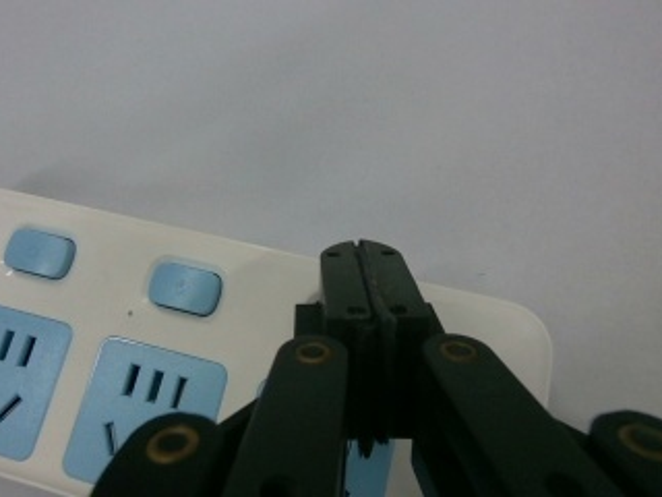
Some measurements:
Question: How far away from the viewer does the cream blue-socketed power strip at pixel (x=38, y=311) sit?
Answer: I'd estimate 115 mm.

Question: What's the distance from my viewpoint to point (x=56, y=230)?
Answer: 120 mm.

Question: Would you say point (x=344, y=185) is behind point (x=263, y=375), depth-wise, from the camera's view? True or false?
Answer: True

